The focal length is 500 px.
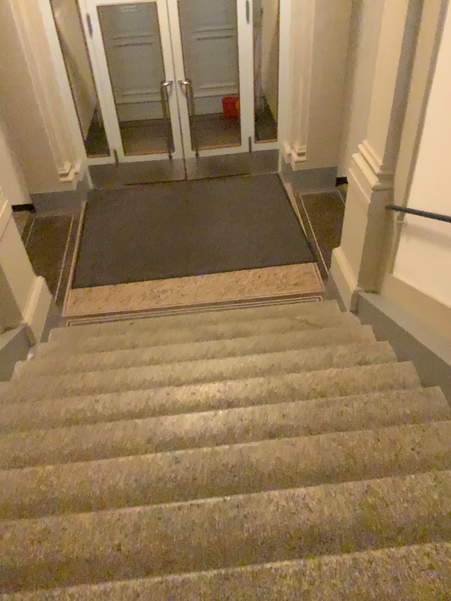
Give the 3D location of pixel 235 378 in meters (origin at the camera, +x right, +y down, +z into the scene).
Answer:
(0.07, 0.53, 3.18)

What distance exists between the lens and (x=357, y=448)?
7.60 ft

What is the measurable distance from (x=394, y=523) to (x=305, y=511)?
328mm

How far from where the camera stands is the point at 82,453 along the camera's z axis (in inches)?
98.0

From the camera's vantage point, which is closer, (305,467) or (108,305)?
(305,467)

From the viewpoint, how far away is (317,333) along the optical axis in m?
3.76

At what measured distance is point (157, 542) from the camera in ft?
6.10

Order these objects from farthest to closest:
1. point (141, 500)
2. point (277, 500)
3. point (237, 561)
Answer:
point (141, 500) > point (277, 500) > point (237, 561)

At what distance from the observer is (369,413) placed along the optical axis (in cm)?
259

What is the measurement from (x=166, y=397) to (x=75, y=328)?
161 cm

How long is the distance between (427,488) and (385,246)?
196 cm

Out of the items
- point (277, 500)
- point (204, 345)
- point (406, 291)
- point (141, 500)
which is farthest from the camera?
point (204, 345)

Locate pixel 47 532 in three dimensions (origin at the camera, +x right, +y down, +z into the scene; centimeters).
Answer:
(-69, 93, 195)

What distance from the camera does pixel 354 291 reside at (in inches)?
163

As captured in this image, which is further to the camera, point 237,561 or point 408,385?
point 408,385

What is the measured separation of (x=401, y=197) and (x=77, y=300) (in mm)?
3087

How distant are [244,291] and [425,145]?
7.52ft

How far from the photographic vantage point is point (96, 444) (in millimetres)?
2555

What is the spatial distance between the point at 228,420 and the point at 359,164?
2077 mm

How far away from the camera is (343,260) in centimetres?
432

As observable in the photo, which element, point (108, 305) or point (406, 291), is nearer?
point (406, 291)

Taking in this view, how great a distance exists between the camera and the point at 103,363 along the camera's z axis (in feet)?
11.6

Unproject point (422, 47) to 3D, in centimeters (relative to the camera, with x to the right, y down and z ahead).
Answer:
(109, -136, 277)
